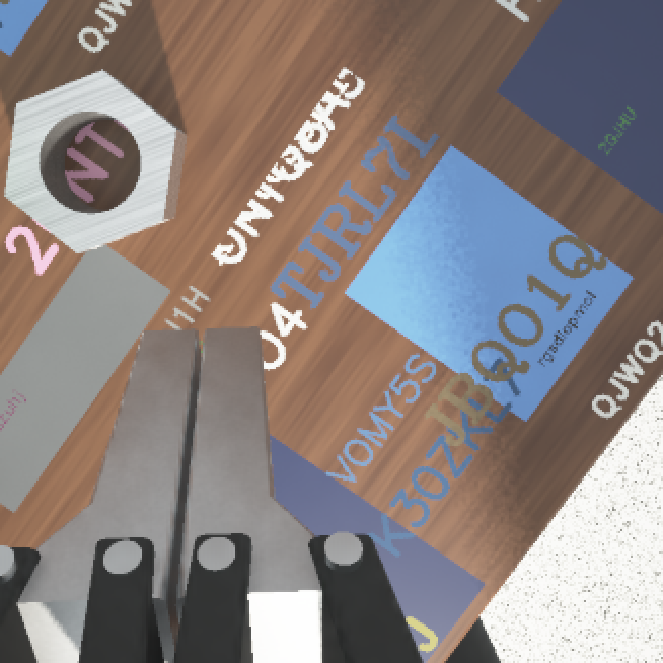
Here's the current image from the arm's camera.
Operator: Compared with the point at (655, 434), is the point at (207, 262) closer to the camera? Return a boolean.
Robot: true
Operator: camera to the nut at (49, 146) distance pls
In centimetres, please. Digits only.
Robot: 17.2
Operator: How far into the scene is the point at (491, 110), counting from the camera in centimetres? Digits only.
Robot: 19.2
